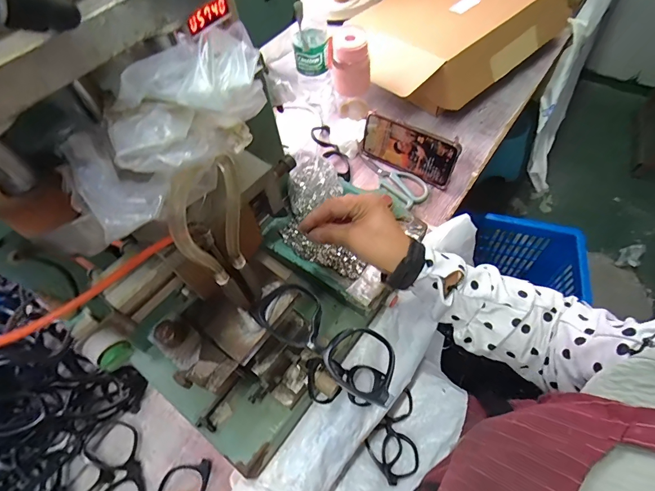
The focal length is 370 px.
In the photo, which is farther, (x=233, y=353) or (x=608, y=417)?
(x=233, y=353)

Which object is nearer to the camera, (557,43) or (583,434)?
(583,434)

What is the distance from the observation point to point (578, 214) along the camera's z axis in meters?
1.407

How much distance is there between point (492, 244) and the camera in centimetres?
107.8

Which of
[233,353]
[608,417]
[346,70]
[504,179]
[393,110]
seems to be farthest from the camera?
[504,179]

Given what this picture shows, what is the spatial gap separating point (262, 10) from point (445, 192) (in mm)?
414

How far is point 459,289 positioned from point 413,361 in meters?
0.188

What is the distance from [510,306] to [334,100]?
1.754ft

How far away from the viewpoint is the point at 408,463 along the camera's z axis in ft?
1.604

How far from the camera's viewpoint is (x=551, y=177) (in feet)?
5.244

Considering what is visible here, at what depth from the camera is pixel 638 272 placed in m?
1.256

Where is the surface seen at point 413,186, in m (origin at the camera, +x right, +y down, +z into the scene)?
(0.148, -0.101, 0.622)

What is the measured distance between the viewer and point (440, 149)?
1.876 feet

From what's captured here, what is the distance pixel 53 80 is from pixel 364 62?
1.917 feet

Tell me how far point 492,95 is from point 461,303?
0.513 meters

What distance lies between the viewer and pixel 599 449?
0.721ft

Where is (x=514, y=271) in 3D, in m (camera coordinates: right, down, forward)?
(0.610, 0.083, 1.168)

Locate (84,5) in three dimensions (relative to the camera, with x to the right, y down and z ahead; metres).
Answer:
(-0.082, -0.081, 0.130)

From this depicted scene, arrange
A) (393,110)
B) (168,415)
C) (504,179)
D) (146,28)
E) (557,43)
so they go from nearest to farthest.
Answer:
(146,28) → (168,415) → (393,110) → (557,43) → (504,179)

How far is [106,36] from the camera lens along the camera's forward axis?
13.5cm

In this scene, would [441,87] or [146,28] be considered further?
[441,87]

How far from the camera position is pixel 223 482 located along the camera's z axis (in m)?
0.422
